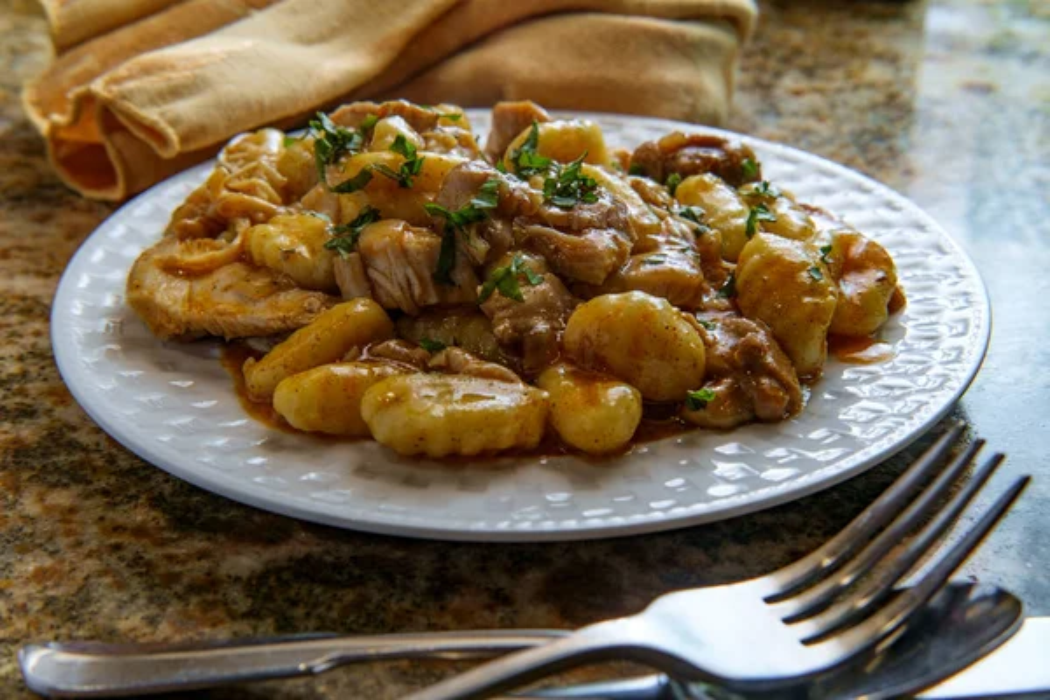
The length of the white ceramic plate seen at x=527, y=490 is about 0.204 m.
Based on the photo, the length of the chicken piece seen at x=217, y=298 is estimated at 0.052 m.
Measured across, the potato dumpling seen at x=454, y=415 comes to 0.018 m.
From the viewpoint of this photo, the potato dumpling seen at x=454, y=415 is 0.382 m away.
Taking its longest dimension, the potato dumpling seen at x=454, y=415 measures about 0.042 m.
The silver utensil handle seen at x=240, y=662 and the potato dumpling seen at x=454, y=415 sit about 0.081 m from each other.
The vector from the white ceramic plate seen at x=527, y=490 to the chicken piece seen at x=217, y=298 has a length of 0.111 m.
